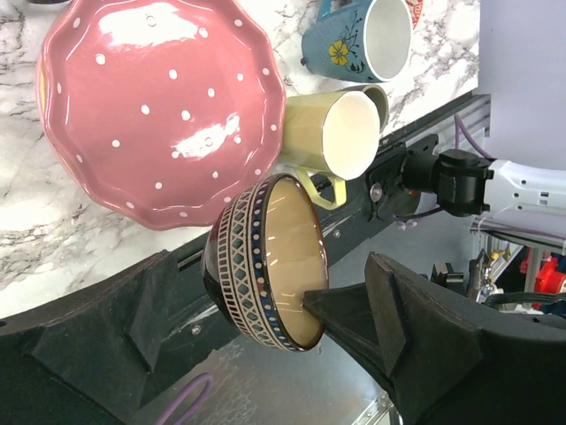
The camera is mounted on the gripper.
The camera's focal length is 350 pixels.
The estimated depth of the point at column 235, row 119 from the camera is 31.9 centimetres.
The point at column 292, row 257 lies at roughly 26.7 centimetres from the camera.
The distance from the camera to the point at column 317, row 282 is 26.2 centimetres.
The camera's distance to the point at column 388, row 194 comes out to 57.5 centimetres.
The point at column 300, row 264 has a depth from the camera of 26.6 centimetres.
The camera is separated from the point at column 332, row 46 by 35.3 centimetres.
